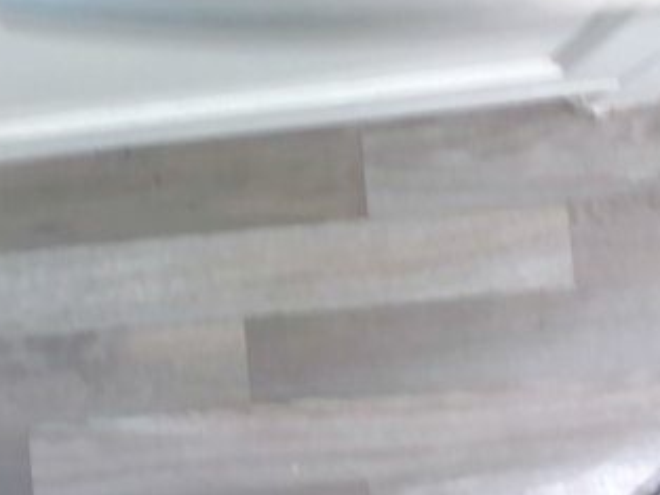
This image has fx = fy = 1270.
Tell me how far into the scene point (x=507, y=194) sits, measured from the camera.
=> Maybe 102.1 cm.
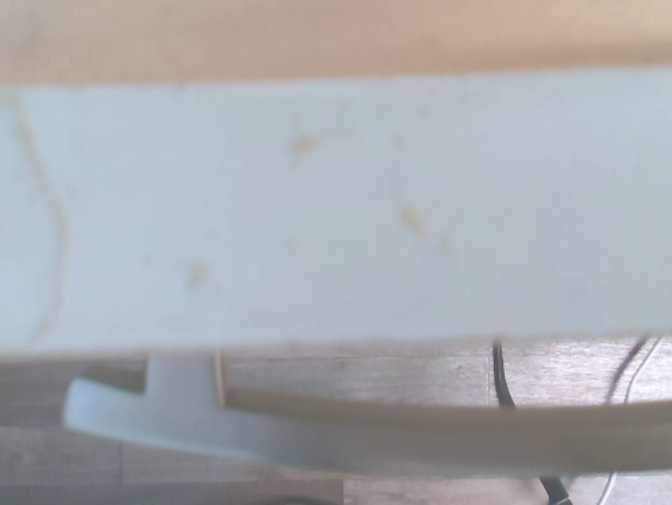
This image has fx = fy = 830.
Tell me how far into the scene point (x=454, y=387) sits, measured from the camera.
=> Maybe 91.8 cm.
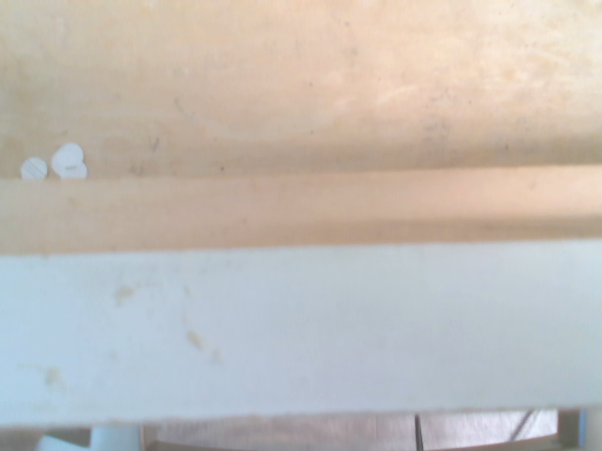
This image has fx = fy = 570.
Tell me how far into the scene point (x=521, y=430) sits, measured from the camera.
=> Maybe 90.7 cm.
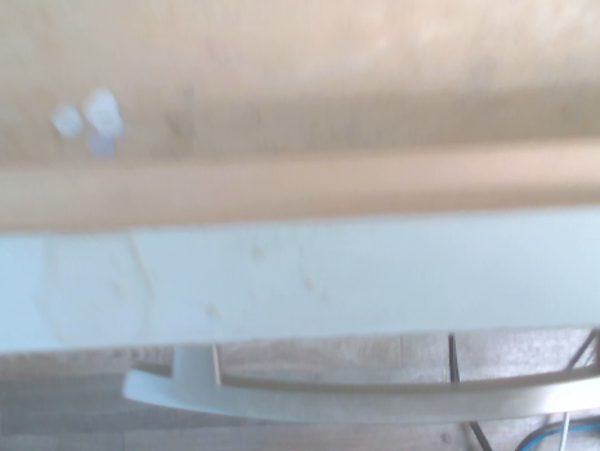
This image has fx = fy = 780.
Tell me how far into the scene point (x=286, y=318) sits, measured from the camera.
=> Maybe 12.6 cm.
